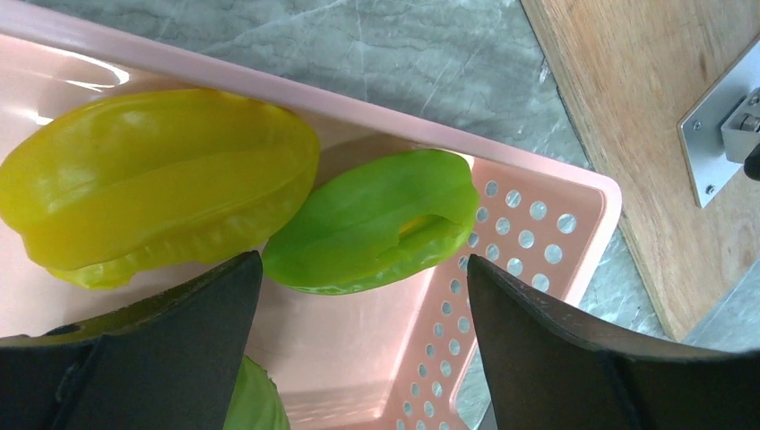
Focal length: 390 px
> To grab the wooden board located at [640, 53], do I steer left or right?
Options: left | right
right
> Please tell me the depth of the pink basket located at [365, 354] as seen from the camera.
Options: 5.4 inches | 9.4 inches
9.4 inches
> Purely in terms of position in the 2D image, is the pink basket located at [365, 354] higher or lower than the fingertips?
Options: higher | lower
lower
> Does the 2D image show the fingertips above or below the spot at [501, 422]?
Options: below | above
above
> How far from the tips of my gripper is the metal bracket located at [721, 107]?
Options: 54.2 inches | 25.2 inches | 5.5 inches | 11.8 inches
11.8 inches
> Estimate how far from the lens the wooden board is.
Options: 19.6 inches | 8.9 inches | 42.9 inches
8.9 inches
